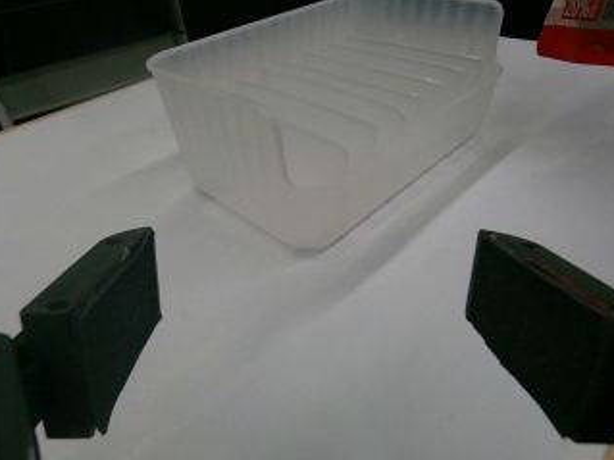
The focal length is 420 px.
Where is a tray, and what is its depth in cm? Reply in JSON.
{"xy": [328, 122], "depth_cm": 26.6}
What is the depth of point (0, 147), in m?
0.387
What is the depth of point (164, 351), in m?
0.204
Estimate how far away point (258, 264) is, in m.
0.246
